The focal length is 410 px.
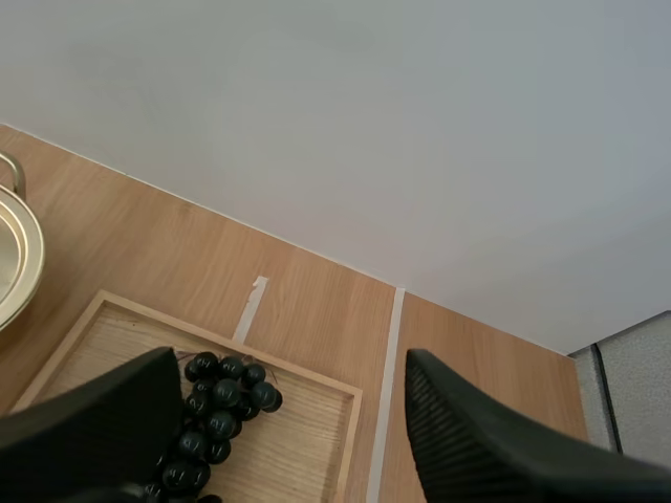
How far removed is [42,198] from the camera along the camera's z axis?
0.412 meters

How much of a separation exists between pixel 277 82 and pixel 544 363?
0.474 m

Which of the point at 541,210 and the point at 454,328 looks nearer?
the point at 541,210

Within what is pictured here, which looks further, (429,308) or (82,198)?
(429,308)

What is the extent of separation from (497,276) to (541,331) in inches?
5.08

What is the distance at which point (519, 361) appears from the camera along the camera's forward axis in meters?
0.517

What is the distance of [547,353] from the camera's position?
0.543 metres

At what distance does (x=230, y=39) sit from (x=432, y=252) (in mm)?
285

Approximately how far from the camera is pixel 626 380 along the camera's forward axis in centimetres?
47.3

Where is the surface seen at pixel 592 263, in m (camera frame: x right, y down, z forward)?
(0.261, 0.008, 0.412)

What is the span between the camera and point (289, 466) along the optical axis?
1.149ft

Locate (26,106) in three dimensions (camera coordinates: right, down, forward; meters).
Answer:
(-0.320, -0.154, 0.414)

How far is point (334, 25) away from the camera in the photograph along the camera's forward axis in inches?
11.33

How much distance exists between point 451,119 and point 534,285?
0.235 metres

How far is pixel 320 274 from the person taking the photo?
484mm

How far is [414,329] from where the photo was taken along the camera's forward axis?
487 millimetres

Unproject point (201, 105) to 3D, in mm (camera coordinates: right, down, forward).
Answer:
(-123, -136, 366)

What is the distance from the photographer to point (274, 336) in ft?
1.378

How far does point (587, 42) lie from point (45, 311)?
471 mm

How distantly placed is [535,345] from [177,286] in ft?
1.496

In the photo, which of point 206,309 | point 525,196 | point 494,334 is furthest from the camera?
point 494,334

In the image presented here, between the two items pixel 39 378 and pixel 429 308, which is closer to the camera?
pixel 39 378

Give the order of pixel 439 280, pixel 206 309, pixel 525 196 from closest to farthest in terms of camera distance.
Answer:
pixel 525 196 → pixel 206 309 → pixel 439 280
